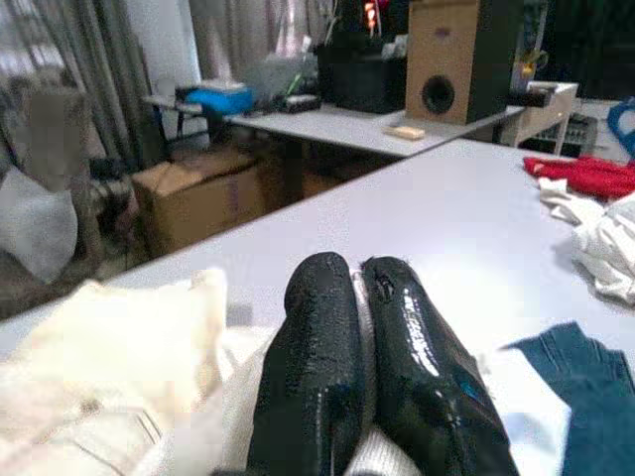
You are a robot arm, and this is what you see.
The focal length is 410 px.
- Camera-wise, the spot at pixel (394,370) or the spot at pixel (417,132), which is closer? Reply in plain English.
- When the spot at pixel (394,370) and the spot at pixel (417,132) are compared by distance to the camera, the closer is the spot at pixel (394,370).
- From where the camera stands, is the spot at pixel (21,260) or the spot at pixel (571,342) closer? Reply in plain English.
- From the camera's viewpoint, the closer of the spot at pixel (21,260) and the spot at pixel (571,342) is the spot at pixel (571,342).
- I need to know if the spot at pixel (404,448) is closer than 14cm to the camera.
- Yes.
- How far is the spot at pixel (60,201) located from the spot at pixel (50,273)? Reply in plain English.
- The direct distance between the spot at pixel (60,201) and the spot at pixel (50,273) works out to 18.1cm.
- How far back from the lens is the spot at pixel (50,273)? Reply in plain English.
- In this image, the depth of the spot at pixel (50,273) is roughly 99.5cm.
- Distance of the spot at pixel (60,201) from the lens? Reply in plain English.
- The range from the camera to the spot at pixel (60,201) is 101.5cm.
